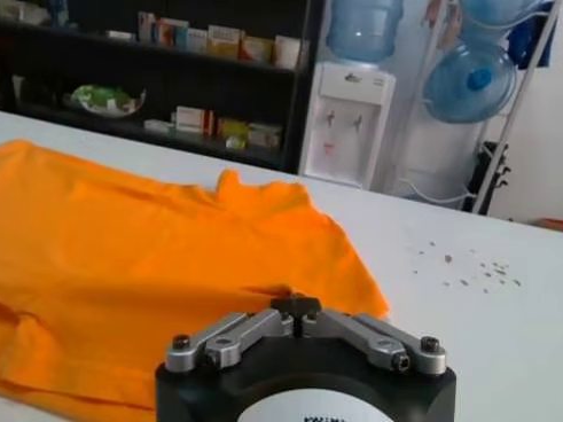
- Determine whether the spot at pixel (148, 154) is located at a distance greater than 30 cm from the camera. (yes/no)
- Yes
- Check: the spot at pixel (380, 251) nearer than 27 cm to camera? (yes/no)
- No
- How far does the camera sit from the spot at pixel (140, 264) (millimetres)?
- I'd estimate 346 mm.
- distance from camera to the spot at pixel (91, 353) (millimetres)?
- Depth: 253 mm.
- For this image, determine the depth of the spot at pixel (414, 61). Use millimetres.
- That's 1580 mm.
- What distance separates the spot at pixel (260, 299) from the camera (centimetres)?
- Approximately 31.7 cm.
